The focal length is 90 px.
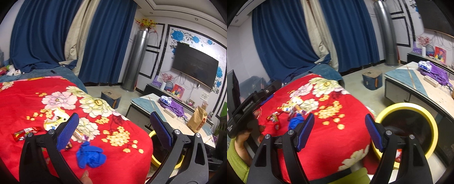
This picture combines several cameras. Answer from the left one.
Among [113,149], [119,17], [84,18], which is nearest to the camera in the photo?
[113,149]

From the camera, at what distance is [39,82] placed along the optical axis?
1.265ft

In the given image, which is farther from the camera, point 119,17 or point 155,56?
point 155,56

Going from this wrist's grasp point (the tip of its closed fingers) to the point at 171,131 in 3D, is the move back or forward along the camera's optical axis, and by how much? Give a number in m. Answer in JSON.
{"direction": "back", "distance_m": 0.065}

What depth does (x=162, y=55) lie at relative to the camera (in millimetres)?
1961

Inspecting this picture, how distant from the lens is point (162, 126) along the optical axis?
7.7 cm

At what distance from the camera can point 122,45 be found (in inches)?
77.71

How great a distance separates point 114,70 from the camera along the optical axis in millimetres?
2211

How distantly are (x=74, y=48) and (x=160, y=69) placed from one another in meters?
2.09

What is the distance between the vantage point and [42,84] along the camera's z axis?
392 millimetres

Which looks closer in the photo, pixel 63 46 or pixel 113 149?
pixel 113 149

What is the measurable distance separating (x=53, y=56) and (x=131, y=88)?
6.937 feet

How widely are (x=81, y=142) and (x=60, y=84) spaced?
1.287 ft

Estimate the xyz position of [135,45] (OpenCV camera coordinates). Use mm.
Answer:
(604, -1225, 2121)

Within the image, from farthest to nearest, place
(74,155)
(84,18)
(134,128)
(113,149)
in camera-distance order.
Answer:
(84,18) → (134,128) → (113,149) → (74,155)

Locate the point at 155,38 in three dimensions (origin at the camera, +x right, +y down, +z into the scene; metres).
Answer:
(1.206, -1.503, 2.009)

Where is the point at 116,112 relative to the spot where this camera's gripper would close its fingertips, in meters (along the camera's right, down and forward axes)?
(0.013, 0.059, 0.235)

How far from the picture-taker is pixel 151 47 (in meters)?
2.15

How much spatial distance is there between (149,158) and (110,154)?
0.14 metres

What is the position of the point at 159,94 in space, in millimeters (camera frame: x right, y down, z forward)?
(1011, 108, 1733)

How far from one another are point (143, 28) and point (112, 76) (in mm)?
1781

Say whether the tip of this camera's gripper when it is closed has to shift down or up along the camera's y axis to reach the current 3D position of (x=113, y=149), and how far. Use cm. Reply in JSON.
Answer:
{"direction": "down", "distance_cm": 13.1}

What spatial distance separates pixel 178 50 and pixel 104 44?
1805 millimetres

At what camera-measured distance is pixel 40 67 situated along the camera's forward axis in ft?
3.13

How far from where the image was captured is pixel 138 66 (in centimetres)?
224.9

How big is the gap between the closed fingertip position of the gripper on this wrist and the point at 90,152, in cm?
11.7

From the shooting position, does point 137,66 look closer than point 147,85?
No
